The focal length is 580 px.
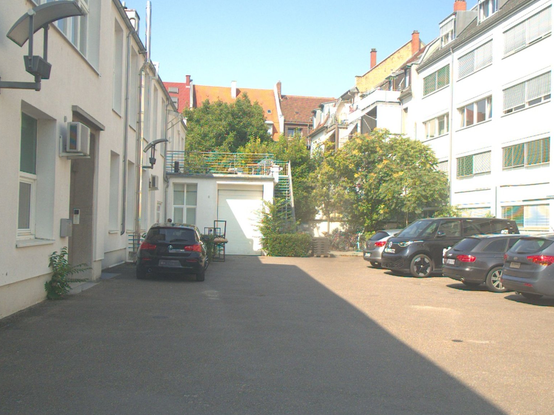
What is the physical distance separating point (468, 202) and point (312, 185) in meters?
11.9

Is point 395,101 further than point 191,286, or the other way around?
point 395,101

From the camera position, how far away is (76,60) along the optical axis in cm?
1157

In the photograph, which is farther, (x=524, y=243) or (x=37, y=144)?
(x=524, y=243)

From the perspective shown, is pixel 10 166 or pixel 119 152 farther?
pixel 119 152

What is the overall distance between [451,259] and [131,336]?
10.5m

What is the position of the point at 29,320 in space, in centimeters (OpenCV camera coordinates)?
(-355, 155, 827)

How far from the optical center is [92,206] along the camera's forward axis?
13.6 metres

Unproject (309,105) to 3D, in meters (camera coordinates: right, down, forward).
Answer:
(4.41, -13.25, 79.48)

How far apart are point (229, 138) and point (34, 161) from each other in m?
49.7

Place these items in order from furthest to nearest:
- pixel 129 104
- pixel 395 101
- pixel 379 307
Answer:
pixel 395 101 → pixel 129 104 → pixel 379 307

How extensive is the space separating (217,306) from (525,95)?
996 inches

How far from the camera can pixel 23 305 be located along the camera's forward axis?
29.4 ft

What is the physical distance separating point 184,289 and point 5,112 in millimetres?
6040

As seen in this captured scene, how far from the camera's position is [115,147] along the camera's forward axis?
18.0 meters

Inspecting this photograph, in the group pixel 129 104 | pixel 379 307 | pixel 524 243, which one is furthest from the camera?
pixel 129 104

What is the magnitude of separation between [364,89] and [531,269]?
46.6 meters

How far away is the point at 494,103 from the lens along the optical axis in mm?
33291

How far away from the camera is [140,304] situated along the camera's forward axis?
10244 mm

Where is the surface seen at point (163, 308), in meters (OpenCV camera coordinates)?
(-1.96, 1.66, 10.01)

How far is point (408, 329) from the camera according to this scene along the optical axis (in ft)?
29.6

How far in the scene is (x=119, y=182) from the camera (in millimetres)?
18886

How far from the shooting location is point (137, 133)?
2194cm
